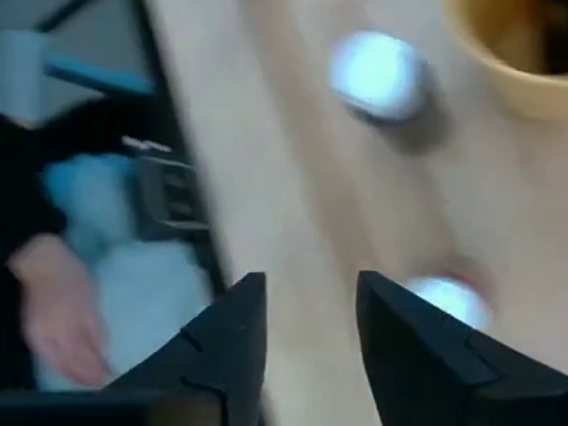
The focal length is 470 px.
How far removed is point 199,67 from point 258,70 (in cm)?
4.6

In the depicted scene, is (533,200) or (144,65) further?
(144,65)

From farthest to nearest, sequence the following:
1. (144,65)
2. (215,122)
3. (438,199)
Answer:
(144,65)
(215,122)
(438,199)

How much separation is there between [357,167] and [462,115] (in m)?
0.062

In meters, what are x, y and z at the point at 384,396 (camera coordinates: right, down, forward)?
(0.019, 0.035, 0.090)

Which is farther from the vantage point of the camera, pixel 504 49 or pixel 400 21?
pixel 400 21

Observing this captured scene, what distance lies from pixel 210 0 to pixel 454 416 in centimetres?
31.3

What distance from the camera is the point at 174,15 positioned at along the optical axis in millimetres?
329

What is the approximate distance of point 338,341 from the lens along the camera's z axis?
270 mm

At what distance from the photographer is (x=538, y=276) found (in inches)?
9.06

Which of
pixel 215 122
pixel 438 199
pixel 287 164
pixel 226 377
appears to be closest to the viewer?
pixel 226 377

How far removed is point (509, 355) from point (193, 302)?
272 millimetres

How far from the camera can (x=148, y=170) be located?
278 millimetres

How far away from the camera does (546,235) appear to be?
229 mm

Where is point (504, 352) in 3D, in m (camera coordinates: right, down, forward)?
(0.032, 0.020, 0.069)

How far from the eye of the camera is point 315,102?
0.282m

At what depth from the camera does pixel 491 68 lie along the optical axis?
0.475ft

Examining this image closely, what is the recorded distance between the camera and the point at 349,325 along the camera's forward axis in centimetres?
26.8

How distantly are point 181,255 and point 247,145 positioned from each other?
0.088m

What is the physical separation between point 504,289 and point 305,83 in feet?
0.524

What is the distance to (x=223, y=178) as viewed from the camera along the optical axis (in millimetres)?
307

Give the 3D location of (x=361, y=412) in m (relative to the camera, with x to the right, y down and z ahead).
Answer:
(0.043, 0.111, 0.262)

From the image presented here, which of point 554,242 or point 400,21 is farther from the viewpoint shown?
point 400,21
